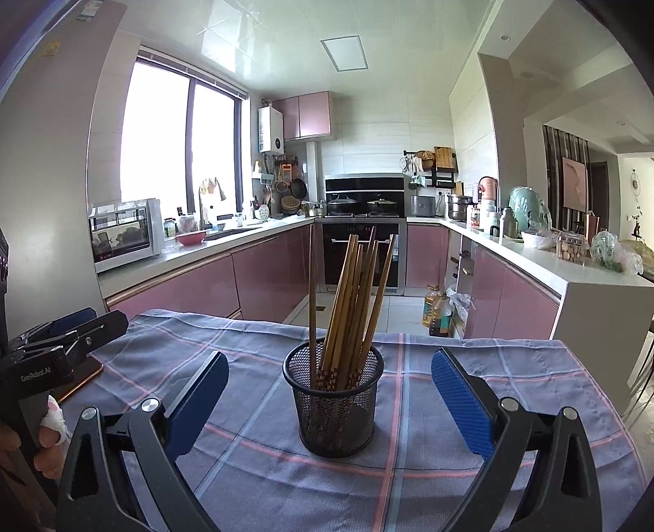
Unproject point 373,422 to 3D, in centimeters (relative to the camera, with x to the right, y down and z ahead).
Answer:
(4.5, 13.9, 22.2)

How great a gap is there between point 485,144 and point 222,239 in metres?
1.95

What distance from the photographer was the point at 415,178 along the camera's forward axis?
97.86 inches

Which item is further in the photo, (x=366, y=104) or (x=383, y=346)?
(x=366, y=104)

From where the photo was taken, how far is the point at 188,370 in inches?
13.00

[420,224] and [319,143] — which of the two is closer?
[420,224]

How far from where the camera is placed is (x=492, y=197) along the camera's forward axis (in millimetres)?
1378

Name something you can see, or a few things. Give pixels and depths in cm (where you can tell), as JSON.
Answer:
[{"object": "oven", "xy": [362, 254], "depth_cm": 26.8}, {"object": "checked cloth", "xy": [429, 483], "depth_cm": 15.6}, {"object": "black mesh cup", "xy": [336, 403]}]

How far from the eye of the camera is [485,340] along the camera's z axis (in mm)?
354

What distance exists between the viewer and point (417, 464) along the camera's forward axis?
0.591 ft

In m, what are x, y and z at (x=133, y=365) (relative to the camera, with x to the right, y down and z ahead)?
(-0.338, 0.143, 0.322)

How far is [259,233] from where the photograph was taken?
1.44 m

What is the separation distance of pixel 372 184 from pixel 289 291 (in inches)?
59.34

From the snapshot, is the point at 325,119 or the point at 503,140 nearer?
the point at 503,140

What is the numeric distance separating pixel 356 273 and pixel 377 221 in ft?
7.02

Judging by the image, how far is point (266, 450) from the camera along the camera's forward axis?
0.21m

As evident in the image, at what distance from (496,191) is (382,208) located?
1.20 metres

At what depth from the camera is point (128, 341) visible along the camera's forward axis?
0.38m
